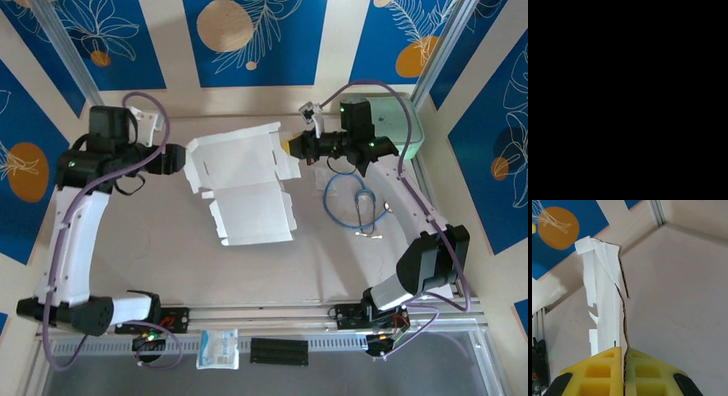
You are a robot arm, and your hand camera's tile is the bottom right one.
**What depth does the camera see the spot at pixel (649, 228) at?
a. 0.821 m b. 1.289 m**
a

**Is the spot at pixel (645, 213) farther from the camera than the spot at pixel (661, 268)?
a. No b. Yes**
b

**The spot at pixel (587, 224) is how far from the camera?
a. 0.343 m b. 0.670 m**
b

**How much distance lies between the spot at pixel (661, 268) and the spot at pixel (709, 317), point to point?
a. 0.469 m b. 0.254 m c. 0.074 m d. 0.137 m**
b

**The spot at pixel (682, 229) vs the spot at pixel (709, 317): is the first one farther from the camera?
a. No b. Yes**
b

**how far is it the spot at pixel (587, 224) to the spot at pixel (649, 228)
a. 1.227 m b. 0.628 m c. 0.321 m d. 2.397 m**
c

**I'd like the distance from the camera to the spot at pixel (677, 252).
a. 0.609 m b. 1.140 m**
a

